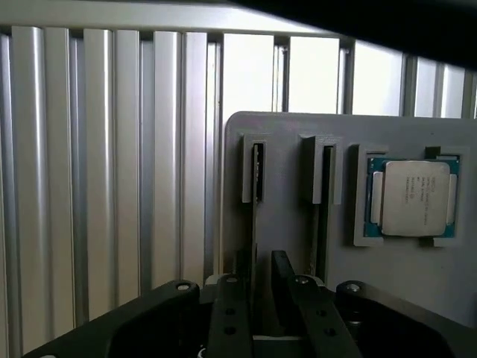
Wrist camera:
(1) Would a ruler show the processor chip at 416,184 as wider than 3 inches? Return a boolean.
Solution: false
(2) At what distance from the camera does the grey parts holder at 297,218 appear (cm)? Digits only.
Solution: 17.4
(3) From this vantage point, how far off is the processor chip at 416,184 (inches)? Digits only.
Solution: 6.4
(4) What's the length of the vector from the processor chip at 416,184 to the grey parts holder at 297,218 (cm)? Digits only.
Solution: 6.8
